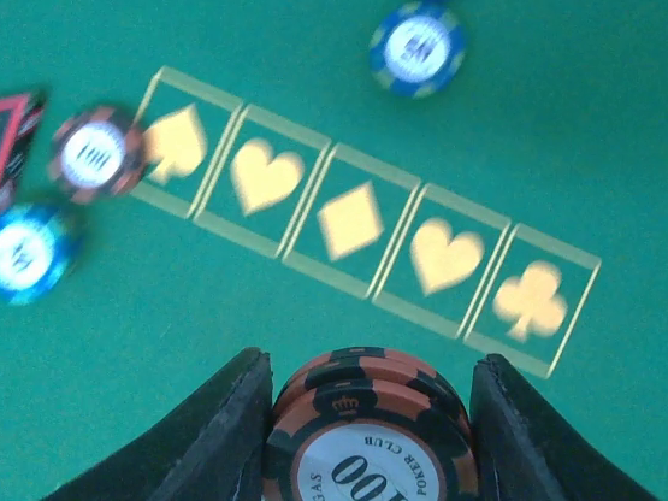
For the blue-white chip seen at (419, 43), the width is 4.1 centimeters.
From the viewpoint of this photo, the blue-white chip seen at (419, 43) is 20.6 centimeters away.
